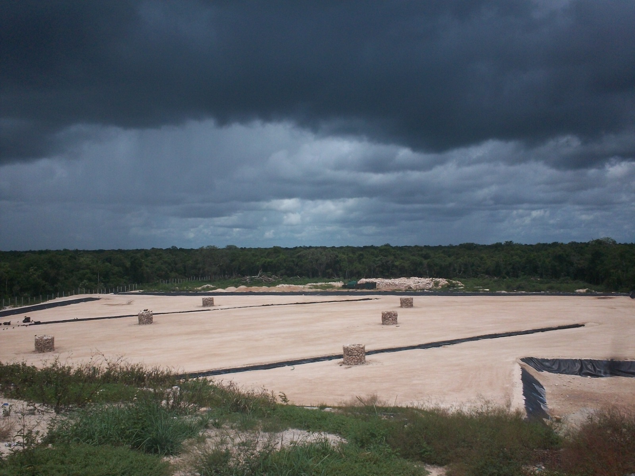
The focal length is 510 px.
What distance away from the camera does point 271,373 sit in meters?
17.4

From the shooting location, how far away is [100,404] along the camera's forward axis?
9.30 meters

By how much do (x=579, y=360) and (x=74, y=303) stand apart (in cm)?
4348

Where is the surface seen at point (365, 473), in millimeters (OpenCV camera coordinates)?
(657, 3207, 6969)

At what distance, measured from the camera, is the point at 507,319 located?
98.1ft

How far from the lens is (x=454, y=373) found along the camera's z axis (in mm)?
16469

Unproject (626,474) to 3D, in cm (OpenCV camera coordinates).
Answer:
(408, 312, 677)

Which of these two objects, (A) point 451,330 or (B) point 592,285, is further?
(B) point 592,285

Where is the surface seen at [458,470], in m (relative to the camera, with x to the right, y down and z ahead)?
(2.02, 3.33, 7.33)

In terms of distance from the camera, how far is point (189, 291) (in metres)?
60.9

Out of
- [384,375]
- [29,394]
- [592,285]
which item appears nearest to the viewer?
[29,394]

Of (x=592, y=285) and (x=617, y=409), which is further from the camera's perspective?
(x=592, y=285)

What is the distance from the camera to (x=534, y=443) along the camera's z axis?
27.1 ft

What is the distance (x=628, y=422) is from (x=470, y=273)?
72059 millimetres

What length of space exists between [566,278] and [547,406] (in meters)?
58.1

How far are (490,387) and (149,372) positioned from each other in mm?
9482

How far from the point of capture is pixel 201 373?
17.0 metres

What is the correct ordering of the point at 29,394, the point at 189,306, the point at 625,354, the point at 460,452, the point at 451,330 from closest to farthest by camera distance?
the point at 460,452 < the point at 29,394 < the point at 625,354 < the point at 451,330 < the point at 189,306

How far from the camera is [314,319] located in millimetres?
32375

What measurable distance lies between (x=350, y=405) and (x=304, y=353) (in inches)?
365

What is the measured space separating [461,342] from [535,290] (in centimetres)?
3513

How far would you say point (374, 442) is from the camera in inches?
324
